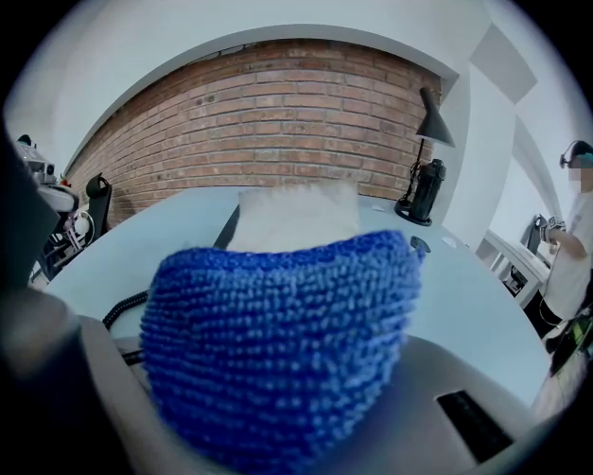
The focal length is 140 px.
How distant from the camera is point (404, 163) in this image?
52.0 centimetres

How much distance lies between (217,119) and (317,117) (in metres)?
0.455

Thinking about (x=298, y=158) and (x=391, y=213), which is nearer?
(x=391, y=213)

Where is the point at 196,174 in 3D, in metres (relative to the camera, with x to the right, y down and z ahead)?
(-0.538, -0.338, 0.637)

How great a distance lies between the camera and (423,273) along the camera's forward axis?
0.671 ft

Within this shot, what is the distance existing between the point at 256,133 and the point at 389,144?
57.9cm

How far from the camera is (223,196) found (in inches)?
20.32

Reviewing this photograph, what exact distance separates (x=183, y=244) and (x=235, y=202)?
253 millimetres

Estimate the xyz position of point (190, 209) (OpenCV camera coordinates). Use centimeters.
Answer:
(-34.4, -9.1, 39.7)

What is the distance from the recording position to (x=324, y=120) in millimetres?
480

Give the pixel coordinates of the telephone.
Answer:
(230, 226)

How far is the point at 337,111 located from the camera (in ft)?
1.489

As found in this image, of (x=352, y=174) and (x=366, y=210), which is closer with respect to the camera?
(x=366, y=210)

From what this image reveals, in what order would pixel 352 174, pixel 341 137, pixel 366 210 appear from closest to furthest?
pixel 366 210 < pixel 341 137 < pixel 352 174

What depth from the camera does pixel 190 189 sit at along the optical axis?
63.5 centimetres

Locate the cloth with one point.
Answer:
(278, 346)

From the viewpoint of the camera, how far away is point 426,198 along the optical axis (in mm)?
359

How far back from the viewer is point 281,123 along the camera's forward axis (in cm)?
50.1

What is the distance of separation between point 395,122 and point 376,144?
0.138m
